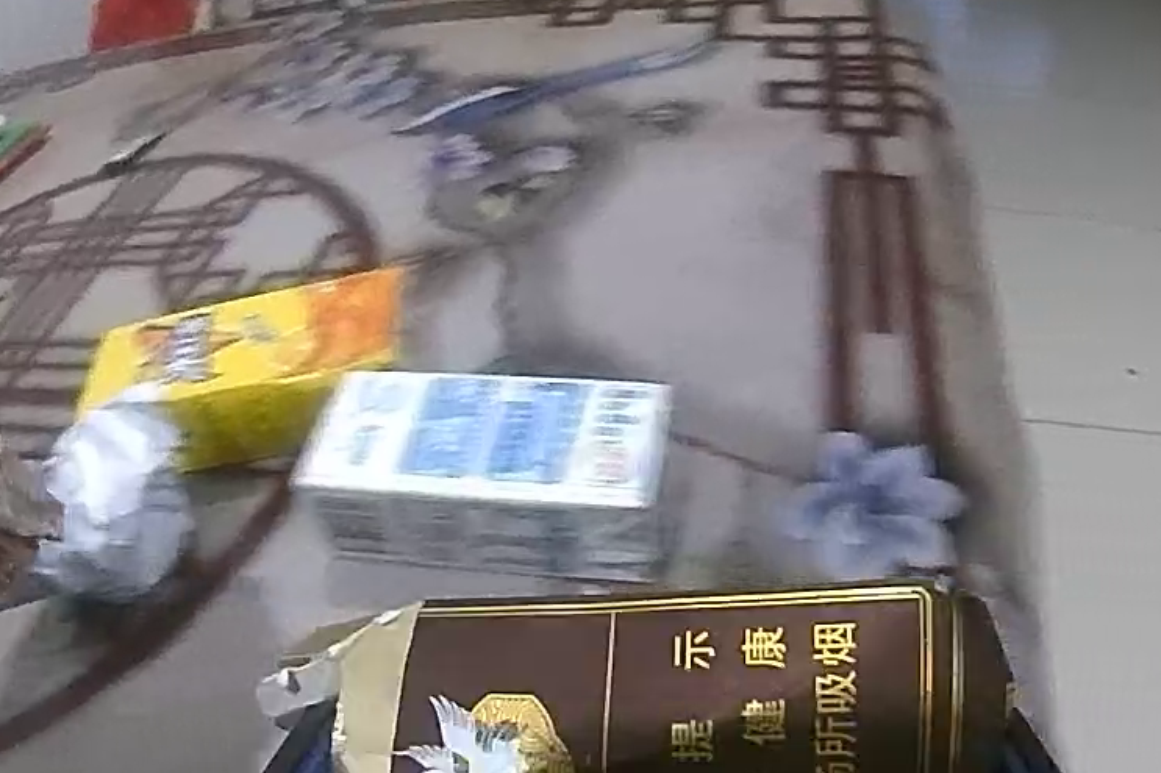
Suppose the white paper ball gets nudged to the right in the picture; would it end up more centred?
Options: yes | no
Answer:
yes
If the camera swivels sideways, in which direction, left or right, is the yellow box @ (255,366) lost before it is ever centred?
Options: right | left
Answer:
right
